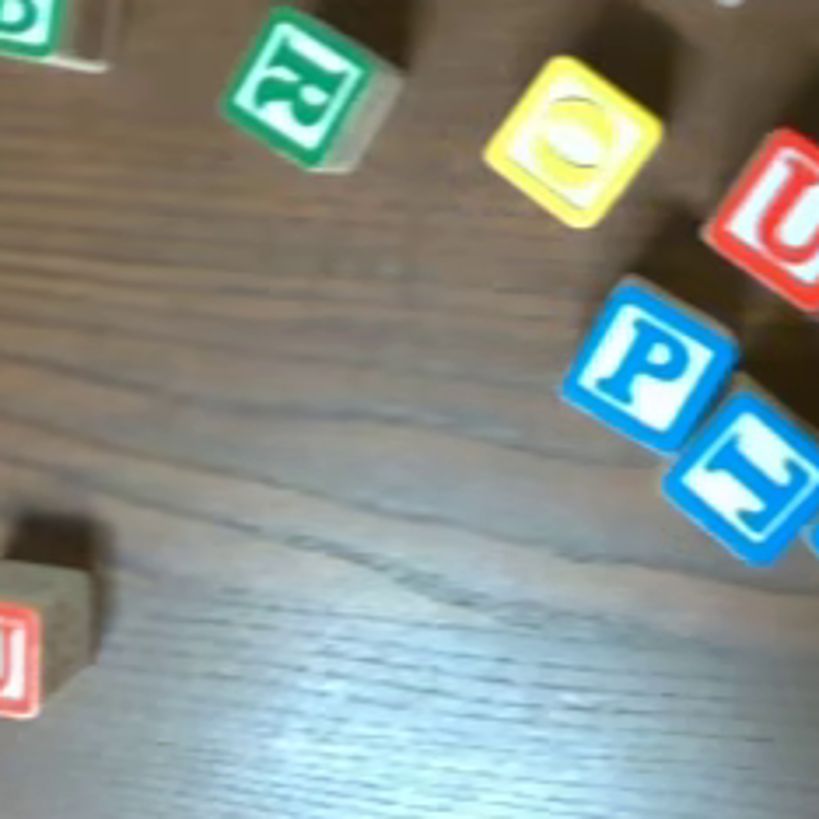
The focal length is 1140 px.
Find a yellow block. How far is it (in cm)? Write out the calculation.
Location: (572, 145)
Edge pixels: (519, 101), (628, 183)
Size in the image = √((628 - 519)² + (183 - 101)²) = 136 px
Physical size ≈ 3.1 cm
Distance = focal length · physical size / size in the image = 1140 · 3.1 / 136 = 26.0 cm
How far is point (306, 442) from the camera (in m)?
0.308
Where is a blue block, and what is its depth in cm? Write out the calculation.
Location: (754, 481)
Edge pixels: (697, 432), (807, 524)
Size in the image = √((807 - 697)² + (524 - 432)²) = 143 px
Physical size ≈ 3.1 cm
Distance = focal length · physical size / size in the image = 1140 · 3.1 / 143 = 24.7 cm
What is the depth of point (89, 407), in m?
0.320
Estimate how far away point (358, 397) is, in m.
0.304
